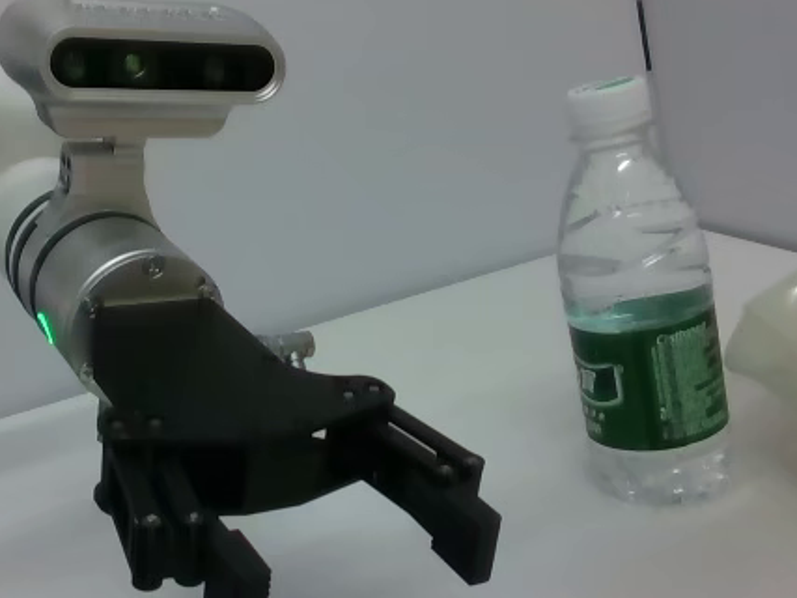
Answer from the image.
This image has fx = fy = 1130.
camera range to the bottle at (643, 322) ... 46.2 cm
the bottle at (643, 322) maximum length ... 17.9 cm
